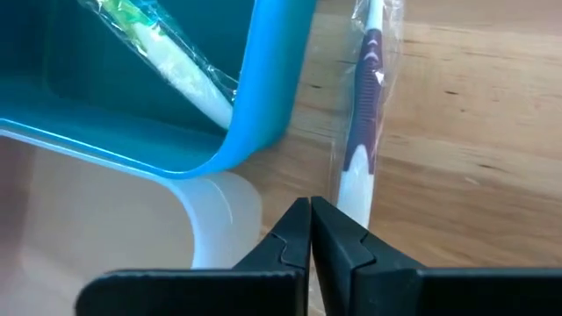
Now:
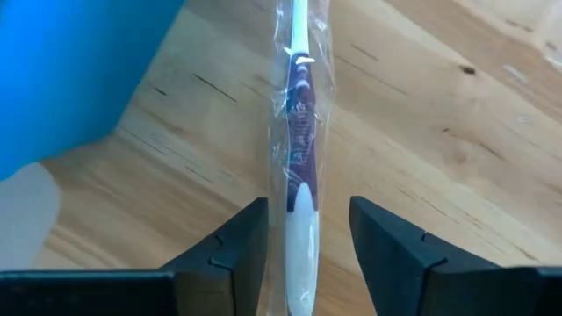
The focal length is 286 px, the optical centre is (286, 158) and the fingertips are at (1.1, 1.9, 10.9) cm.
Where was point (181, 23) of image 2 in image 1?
[317, 24]
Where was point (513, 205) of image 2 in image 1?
out of view
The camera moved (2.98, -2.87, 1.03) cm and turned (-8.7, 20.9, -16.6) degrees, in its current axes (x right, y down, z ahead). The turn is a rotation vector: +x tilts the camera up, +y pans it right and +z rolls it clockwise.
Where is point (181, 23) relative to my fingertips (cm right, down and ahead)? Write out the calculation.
Match in image 1: (317, 24)
Lens distortion: small
Without the rotation = (317, 24) rotated by (8.7, -20.9, 16.6) degrees = (258, -33)
Disparity in x = 258 - 181 = 77 px
Pixels from centre = 258 - 286 = -28 px
Depth = (focal length * move right - pixels from centre * move ahead) / disparity = (286 * 2.98 - (-28) * 1.03) / 77 = (852.28 - (-28.84)) / 77 = 881.12 / 77 = 11.4 cm
Right of the camera = (x - centre x) * depth / focal length = (181 - 286) * 11.4 / 286 = -4.2 cm
Down from the camera = (y - centre y) * depth / focal length = (23 - 158) * 11.4 / 286 = -5.4 cm
From the fingertips = (right, down, depth) - fingertips = (-4.2, -5.4, 11.4) - (1.1, 1.9, 10.9) = (-5.3, -7.3, 0.5) cm
Would the fingertips close on that exact spot? no
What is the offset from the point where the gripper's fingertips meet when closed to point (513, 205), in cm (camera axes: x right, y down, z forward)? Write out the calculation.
Match in image 1: out of view, so can't triangulate
Estimated depth: about 12.9 cm
Right of the camera = (x - centre x) * depth / focal length = (513 - 286) * 12.9 / 286 = 10.2 cm
Down from the camera = (y - centre y) * depth / focal length = (205 - 158) * 12.9 / 286 = 2.1 cm
From the fingertips = (right, down, depth) - fingertips = (10.2, 2.1, 12.9) - (1.1, 1.9, 10.9) = (9.1, 0.2, 2.0) cm
Would the fingertips close on that exact spot? no
